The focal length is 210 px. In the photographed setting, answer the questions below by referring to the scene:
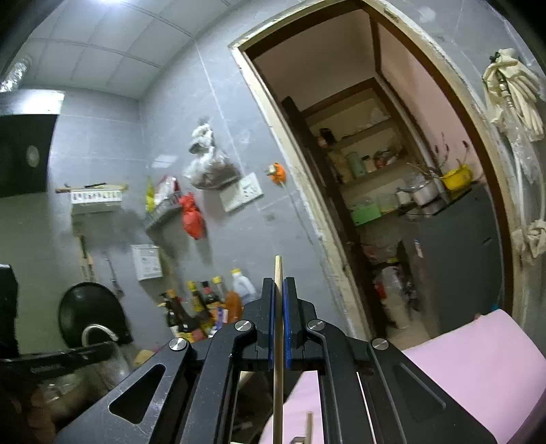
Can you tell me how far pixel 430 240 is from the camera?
0.79m

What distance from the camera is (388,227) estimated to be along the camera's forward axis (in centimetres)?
167.1

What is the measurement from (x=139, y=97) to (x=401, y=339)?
2.62 m

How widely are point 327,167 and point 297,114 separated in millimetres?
471

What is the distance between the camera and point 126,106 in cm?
95.6

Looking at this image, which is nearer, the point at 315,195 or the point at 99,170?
the point at 315,195

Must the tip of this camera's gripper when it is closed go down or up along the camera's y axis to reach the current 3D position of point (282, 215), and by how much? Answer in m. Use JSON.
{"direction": "up", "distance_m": 0.088}

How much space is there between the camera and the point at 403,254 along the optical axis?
4.417ft

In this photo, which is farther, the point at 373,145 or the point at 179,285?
the point at 373,145

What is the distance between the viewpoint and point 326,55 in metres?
1.36

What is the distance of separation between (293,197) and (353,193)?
1359 millimetres

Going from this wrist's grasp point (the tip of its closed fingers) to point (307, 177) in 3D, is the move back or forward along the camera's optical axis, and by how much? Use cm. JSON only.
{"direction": "forward", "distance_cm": 54.2}

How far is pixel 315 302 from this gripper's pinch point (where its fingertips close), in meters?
0.62

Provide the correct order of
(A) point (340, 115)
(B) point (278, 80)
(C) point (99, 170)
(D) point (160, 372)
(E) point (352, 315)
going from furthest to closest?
1. (A) point (340, 115)
2. (B) point (278, 80)
3. (C) point (99, 170)
4. (E) point (352, 315)
5. (D) point (160, 372)

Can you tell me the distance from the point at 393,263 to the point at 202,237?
4.887 ft

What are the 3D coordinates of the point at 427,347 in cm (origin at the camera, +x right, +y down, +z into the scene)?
(28.8, 21.9, 27.0)

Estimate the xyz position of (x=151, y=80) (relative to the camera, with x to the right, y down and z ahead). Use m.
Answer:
(-0.823, -1.003, 0.952)

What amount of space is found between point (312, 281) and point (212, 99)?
860mm

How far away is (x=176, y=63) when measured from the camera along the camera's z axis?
34.48 inches

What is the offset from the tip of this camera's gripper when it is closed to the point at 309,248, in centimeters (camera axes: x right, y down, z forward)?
(11.4, 2.1, 55.2)

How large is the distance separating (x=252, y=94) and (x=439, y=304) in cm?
131.8

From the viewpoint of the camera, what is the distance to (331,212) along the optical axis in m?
0.75

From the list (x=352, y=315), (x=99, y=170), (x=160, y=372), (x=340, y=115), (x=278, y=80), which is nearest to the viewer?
(x=160, y=372)

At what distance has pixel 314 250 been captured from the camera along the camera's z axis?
675mm

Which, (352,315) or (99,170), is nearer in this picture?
(352,315)

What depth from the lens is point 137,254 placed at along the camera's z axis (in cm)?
77.9

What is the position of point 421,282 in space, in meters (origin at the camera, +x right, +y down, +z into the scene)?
(0.908, 0.322, 1.034)
